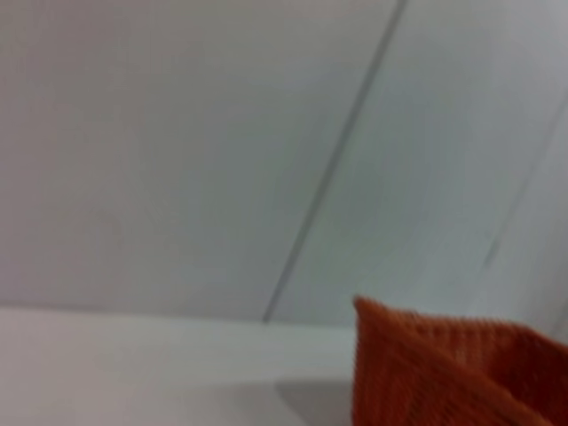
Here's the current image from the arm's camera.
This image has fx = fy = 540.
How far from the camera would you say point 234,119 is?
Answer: 45.6 cm
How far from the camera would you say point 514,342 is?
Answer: 58.4 cm
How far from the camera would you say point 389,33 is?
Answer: 50.4 cm
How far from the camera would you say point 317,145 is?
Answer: 51.2 cm
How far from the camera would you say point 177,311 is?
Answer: 50.2 cm
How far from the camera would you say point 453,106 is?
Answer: 57.9 cm
